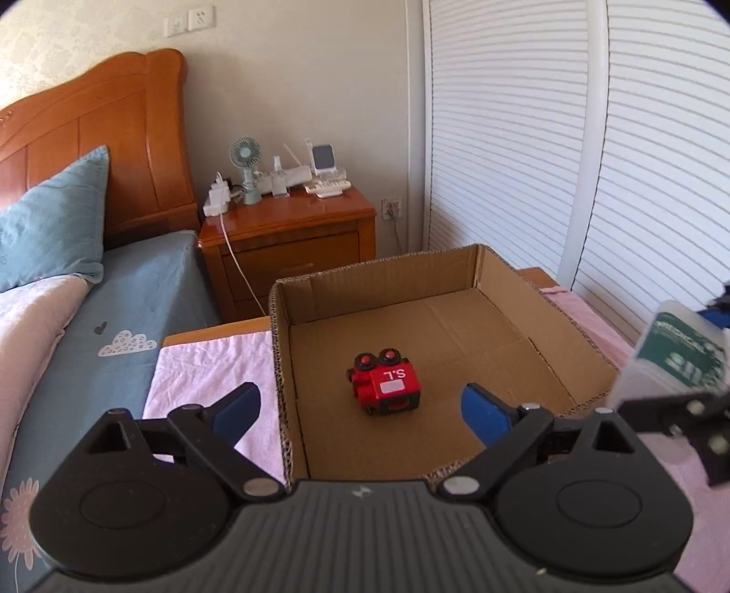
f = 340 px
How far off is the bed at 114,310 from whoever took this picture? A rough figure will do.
around 23 inches
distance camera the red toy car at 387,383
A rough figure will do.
around 10 inches
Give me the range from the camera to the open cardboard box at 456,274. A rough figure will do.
around 16 inches
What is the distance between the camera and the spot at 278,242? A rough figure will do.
around 33 inches
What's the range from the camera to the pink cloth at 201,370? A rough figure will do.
around 14 inches
